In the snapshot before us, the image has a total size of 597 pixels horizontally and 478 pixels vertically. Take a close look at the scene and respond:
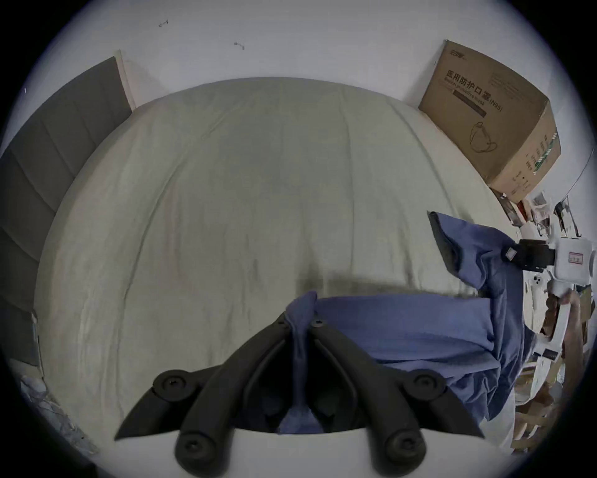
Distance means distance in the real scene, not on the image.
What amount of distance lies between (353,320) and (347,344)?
0.095 m

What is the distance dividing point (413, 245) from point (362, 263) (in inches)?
3.36

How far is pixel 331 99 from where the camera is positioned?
41.5cm

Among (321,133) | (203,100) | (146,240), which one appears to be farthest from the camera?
(203,100)

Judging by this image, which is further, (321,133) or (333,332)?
(321,133)

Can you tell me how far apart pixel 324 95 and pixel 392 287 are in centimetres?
57.5

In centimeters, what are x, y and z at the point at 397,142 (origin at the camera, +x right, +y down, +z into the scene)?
(23.1, -22.8, 33.1)

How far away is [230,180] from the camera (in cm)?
21.9

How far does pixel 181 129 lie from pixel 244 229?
1.078 ft

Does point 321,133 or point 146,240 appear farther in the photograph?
point 321,133

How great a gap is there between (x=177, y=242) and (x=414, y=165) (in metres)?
0.425

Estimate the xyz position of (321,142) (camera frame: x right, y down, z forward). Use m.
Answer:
(0.039, -0.173, 0.280)

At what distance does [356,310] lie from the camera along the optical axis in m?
0.159

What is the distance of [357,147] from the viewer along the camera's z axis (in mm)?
288

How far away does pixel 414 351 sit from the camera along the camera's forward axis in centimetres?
14.1

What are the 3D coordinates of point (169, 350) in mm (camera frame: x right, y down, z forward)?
(-127, 109, 121)

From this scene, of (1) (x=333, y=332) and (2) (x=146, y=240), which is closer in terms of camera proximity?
(1) (x=333, y=332)

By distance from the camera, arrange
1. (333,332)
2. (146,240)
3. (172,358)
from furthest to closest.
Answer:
(146,240) → (172,358) → (333,332)

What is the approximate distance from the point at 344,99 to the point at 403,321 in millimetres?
605

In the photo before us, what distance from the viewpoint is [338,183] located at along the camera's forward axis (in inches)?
9.20

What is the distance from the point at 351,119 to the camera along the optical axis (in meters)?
0.350

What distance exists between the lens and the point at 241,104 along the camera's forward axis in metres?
0.350

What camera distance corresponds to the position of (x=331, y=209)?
21.1cm
